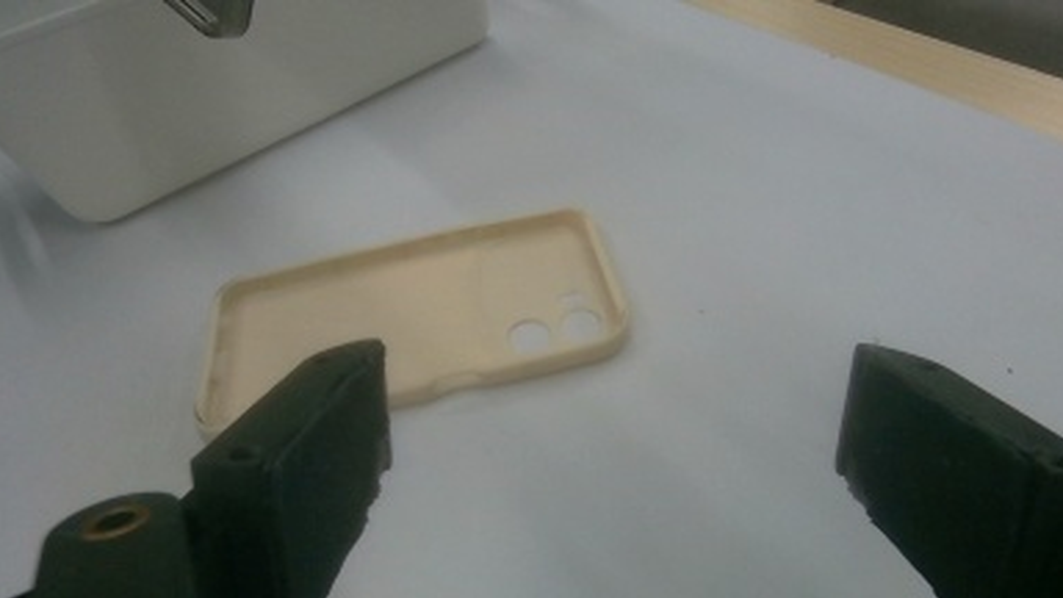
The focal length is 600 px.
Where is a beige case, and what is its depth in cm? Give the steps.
Pixel: (488, 300)
Edges: (205, 368), (613, 276)
Size in pixels = √((613 − 205)² + (368 − 276)²) = 418 px
Physical size ≈ 17.1 cm
Distance = focal length × physical size ÷ size in pixels = 600 × 17.1 ÷ 418 = 24.5 cm
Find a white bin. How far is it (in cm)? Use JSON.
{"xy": [125, 103], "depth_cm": 27.7}
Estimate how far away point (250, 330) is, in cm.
25.5
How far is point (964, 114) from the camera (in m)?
0.301
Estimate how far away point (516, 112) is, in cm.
33.9
